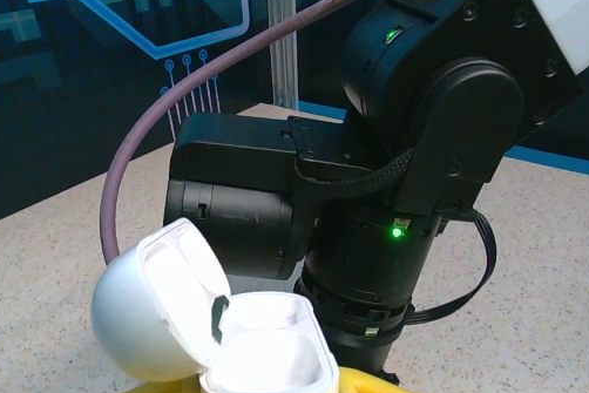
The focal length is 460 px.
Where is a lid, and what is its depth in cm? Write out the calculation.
Position in the image: (161, 298)
Edges: (127, 253), (204, 369)
Apparent size = √((204 - 127)² + (369 - 253)²) = 139 px
Physical size ≈ 2.0 cm
Depth = focal length × physical size / apparent size = 460 × 2.0 / 139 = 6.6 cm
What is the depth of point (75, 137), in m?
0.655
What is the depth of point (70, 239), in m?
0.554
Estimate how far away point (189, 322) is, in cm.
6.7
